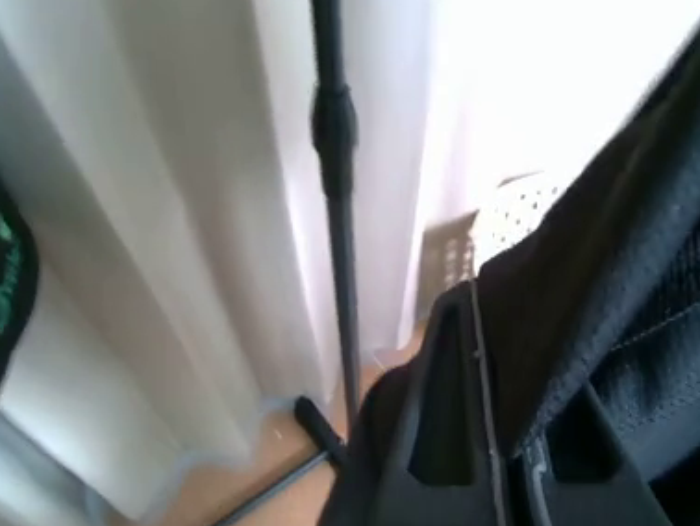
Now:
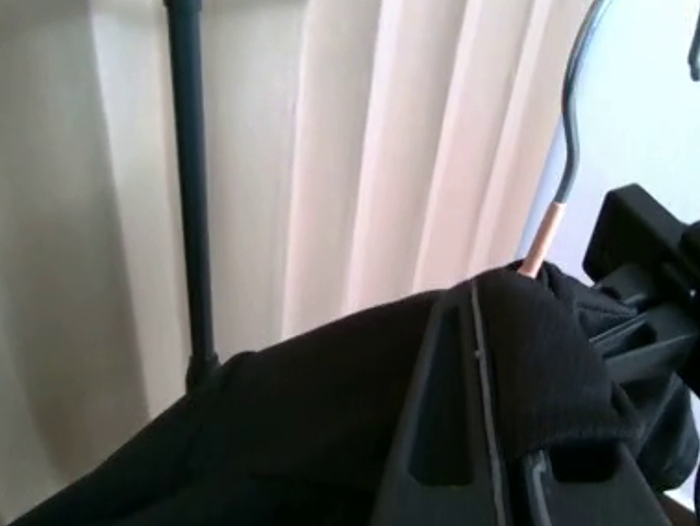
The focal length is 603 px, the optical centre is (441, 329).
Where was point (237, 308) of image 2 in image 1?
[389, 49]
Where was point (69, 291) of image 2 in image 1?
out of view
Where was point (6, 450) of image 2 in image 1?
[141, 192]
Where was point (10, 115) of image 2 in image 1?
out of view
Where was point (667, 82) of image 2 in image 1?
out of view
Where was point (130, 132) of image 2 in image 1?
out of view
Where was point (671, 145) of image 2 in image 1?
out of view
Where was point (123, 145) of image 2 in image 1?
out of view
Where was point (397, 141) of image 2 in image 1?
out of view
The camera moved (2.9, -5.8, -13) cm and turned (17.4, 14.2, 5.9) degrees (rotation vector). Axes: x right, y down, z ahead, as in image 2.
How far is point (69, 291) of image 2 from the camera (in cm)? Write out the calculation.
Match in image 1: out of view, so can't triangulate
Estimated depth ≈ 60.3 cm
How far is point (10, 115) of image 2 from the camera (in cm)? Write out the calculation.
Match in image 1: out of view, so can't triangulate
Estimated depth ≈ 48.9 cm
